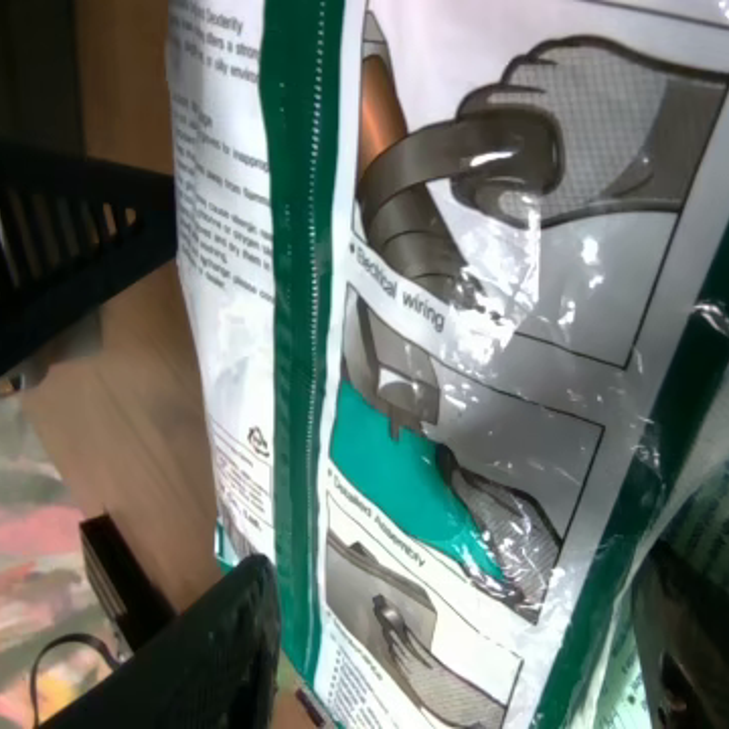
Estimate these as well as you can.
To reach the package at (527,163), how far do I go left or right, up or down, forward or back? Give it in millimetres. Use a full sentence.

My fingers reach the package at (527,163) once I move 10 mm to the right, 61 mm up and 2 mm forward.

